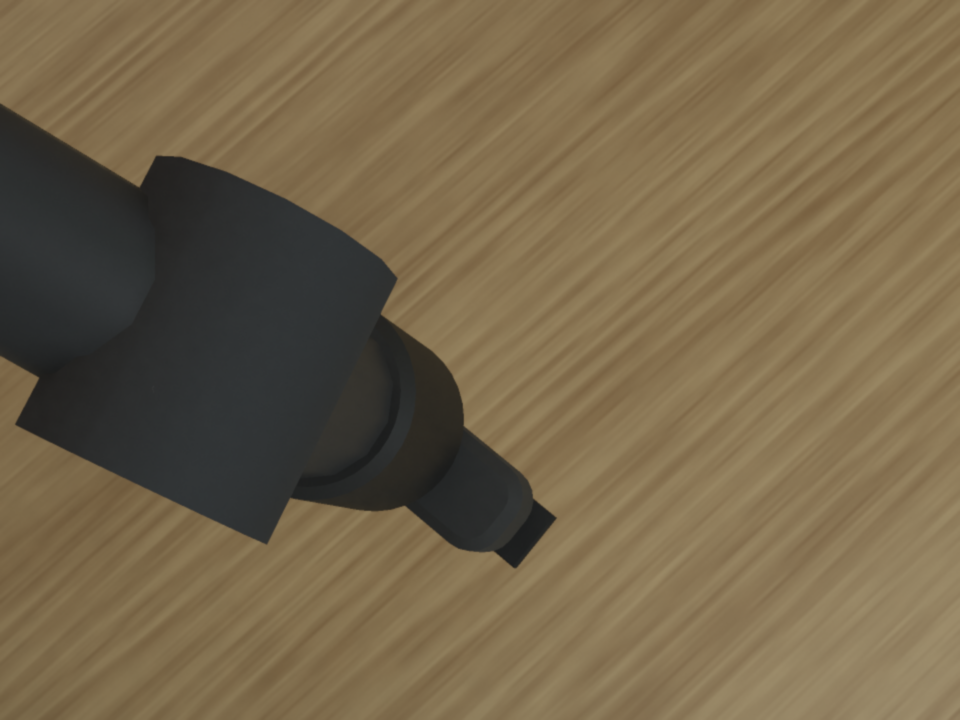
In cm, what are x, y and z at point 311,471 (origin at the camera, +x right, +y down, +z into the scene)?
(-3.8, 2.5, 35.4)

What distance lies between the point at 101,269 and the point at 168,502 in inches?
15.88

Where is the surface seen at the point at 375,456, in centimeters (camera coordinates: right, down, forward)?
(-2.5, 2.3, 36.7)

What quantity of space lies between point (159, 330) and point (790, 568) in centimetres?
44.0

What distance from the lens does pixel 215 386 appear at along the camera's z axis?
0.278 meters

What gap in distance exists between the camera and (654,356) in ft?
2.230

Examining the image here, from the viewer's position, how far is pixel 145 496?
2.196 feet

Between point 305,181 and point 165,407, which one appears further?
point 305,181

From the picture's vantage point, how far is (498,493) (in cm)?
43.2

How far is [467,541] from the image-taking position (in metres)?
0.433

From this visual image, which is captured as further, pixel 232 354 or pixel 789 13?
pixel 789 13

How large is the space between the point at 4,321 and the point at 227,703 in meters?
0.404

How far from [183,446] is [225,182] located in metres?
0.048

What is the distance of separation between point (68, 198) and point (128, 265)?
16 mm

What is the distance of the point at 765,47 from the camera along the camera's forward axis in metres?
0.704

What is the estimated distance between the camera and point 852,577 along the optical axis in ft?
2.176

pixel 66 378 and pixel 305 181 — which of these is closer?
pixel 66 378

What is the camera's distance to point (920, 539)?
66.6 cm

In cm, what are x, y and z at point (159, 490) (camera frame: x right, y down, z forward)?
(-5.7, 2.3, 27.5)

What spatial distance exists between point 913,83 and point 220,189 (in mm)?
492

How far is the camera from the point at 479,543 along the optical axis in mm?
433
